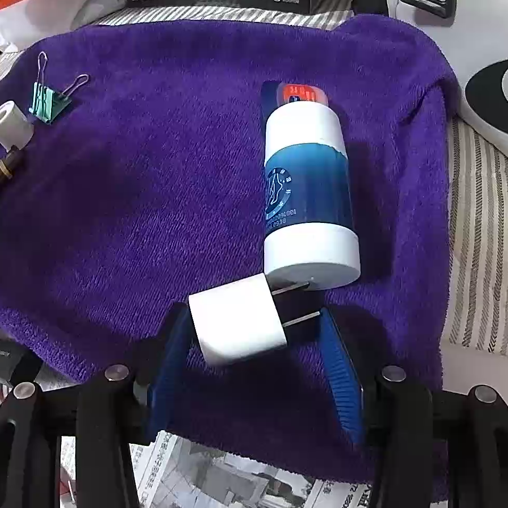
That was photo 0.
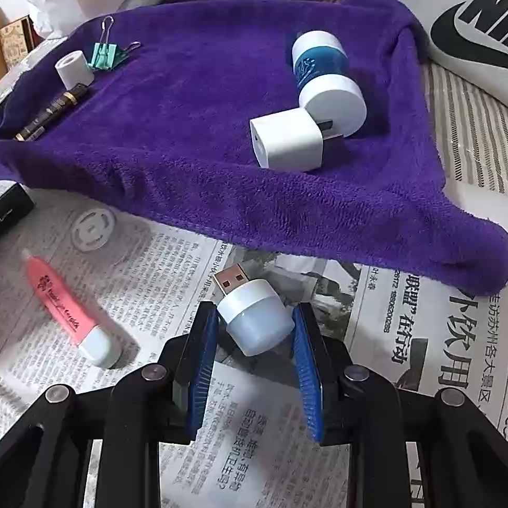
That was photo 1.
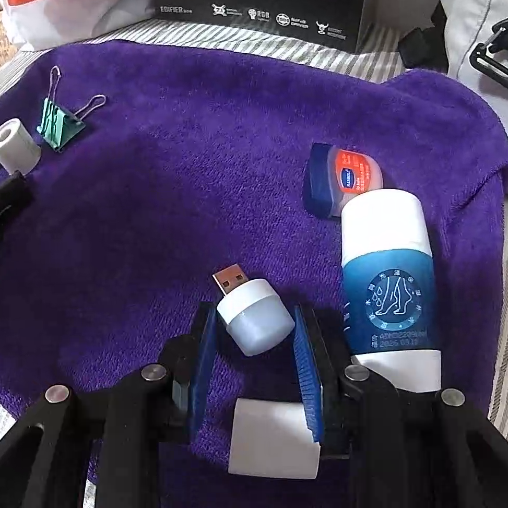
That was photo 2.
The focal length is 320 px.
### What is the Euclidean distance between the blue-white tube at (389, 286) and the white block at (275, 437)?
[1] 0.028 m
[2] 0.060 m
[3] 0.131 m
2

